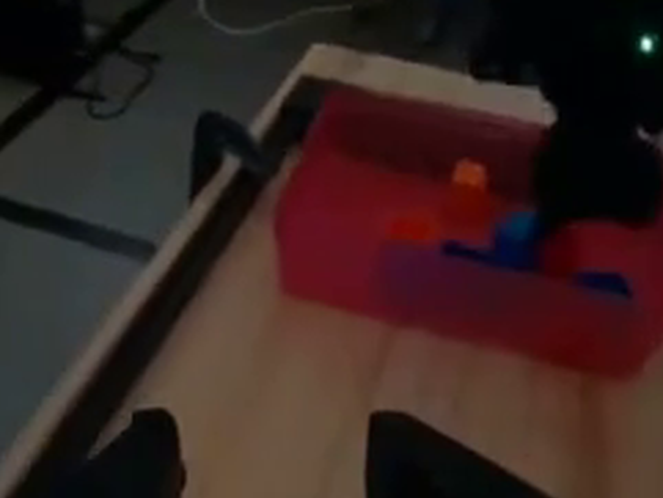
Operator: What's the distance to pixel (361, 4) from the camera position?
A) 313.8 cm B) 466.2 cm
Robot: A
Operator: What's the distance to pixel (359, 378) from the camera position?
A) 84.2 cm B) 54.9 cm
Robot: B
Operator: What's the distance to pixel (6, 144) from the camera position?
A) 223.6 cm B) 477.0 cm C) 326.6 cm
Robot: A
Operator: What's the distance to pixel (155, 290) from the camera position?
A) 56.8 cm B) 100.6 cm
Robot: A
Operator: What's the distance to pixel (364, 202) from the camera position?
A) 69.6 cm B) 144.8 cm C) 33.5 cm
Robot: A
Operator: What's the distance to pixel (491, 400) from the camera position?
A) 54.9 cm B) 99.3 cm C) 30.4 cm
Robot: A
